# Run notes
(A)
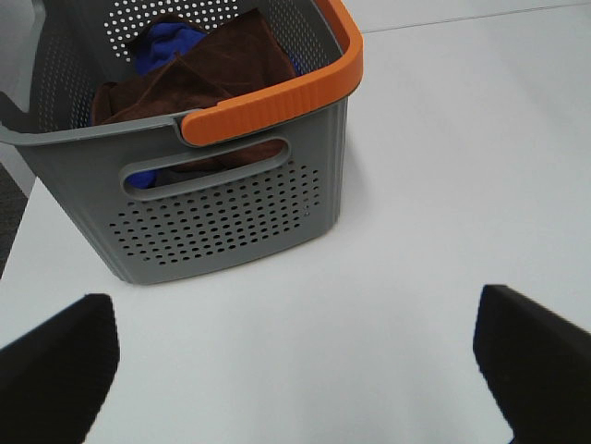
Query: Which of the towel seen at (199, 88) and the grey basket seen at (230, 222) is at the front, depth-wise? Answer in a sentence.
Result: The grey basket is the nearer one.
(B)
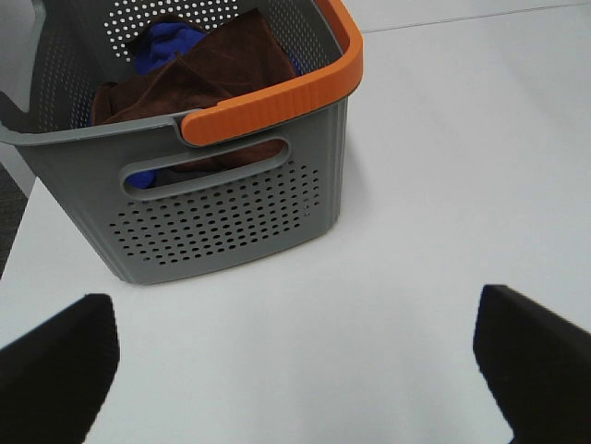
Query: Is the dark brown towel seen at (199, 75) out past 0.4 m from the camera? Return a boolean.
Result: true
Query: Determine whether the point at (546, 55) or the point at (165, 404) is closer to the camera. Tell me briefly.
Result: the point at (165, 404)
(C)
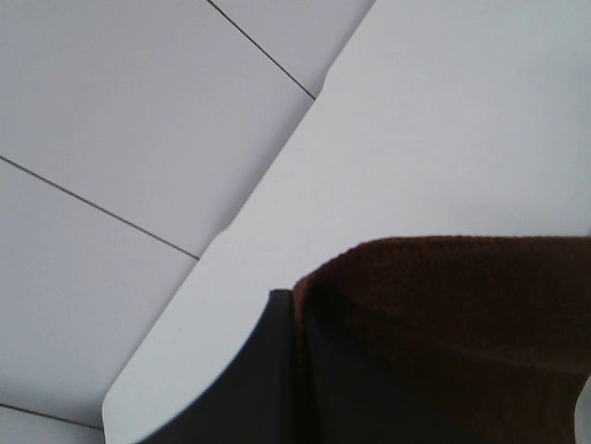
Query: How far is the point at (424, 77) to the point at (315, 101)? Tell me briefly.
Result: 0.264 m or so.
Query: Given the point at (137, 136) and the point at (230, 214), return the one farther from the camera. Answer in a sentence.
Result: It's the point at (230, 214).
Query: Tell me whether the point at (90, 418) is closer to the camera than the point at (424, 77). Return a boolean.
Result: false
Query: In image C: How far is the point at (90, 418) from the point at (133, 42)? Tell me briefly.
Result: roughly 0.724 m
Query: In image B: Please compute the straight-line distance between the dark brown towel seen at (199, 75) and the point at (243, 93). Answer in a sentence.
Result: That's roughly 0.052 m.
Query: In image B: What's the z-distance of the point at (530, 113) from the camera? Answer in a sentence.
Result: It's about 0.558 m away.
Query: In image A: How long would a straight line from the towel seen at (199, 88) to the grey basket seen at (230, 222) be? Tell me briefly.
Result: roughly 0.199 m
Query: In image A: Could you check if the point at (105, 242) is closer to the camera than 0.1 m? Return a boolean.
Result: false
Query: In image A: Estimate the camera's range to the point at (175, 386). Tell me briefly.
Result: Depth: 0.366 m.
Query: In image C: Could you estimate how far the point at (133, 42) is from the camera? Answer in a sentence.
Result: It's 0.745 m away.
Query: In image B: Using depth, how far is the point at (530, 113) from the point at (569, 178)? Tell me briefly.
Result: 0.111 m or so.
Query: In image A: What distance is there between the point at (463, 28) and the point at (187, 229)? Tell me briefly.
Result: Roughly 0.558 m.
